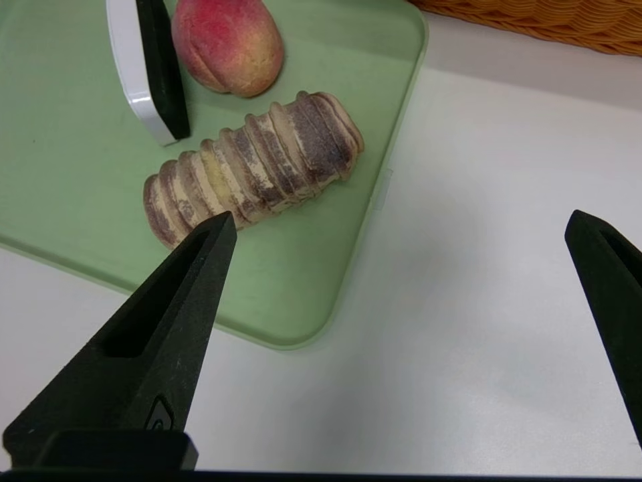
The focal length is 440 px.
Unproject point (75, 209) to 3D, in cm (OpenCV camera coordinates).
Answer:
(-18.9, -2.4, 35.3)

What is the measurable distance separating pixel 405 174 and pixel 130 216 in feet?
0.682

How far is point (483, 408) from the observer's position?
0.254m

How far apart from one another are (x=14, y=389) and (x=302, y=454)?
8.56 inches

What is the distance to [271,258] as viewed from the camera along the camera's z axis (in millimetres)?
306

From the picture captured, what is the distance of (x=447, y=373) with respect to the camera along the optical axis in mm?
263

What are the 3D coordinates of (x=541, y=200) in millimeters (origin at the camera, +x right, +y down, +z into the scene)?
(146, -27, 274)

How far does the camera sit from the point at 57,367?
0.327 meters

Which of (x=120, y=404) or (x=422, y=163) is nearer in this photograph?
(x=120, y=404)

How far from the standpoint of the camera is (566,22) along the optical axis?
0.273 metres

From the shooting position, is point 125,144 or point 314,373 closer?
point 314,373

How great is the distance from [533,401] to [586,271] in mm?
186

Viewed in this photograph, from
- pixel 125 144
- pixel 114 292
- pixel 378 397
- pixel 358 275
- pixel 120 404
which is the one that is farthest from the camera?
pixel 125 144

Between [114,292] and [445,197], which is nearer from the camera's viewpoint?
[445,197]

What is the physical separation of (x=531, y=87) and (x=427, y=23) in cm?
9.3

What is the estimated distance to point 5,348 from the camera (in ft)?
1.117

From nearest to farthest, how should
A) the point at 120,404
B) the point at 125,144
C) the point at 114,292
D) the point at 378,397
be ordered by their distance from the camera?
the point at 120,404 → the point at 378,397 → the point at 114,292 → the point at 125,144

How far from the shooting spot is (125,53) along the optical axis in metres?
0.298

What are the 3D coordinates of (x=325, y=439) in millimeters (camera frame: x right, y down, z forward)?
(3, 125, 272)

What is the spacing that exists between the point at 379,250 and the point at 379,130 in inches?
3.48

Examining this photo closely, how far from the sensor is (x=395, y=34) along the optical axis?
326 millimetres

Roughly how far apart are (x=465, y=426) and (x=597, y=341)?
9.5 cm

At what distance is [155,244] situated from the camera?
33.0 cm
